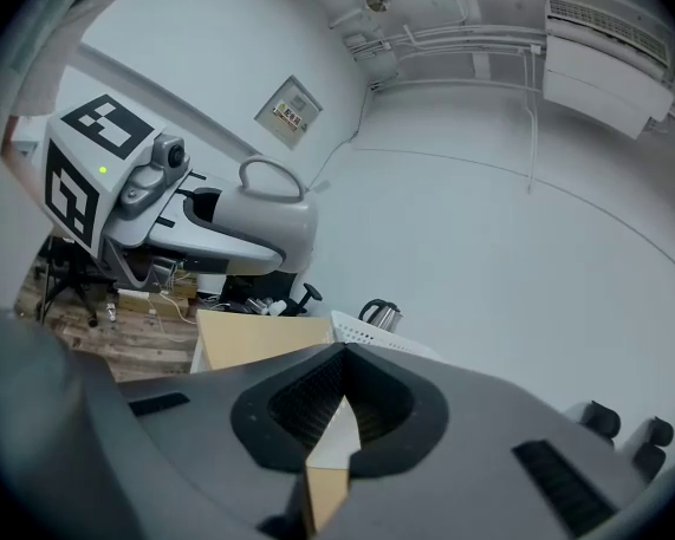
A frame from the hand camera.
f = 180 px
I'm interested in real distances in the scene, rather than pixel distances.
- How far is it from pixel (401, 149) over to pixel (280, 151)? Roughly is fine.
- 3 feet.
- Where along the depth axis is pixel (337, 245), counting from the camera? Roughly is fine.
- 5 feet.
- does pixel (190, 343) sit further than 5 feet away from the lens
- No.
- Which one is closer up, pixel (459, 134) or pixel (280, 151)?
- Pixel (459, 134).
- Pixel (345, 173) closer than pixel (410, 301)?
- No.
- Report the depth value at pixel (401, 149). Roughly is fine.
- 4 feet.
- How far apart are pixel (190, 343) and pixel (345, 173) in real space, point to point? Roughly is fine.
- 6 feet.
